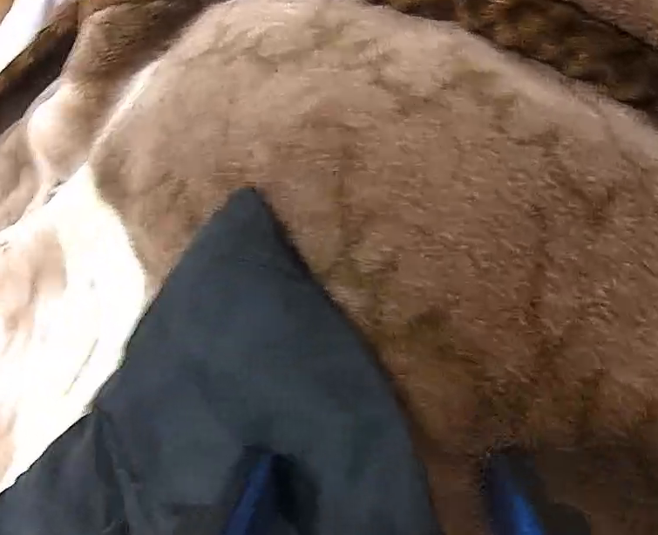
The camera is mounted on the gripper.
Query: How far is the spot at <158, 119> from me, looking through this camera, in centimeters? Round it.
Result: 22 centimeters
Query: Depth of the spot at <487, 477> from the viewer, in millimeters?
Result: 104 millimeters
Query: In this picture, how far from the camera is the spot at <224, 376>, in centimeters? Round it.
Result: 14 centimeters
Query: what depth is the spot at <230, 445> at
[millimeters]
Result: 130 millimeters
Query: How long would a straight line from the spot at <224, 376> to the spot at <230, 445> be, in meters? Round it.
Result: 0.02 meters
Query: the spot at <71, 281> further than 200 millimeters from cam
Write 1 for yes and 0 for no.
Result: 1
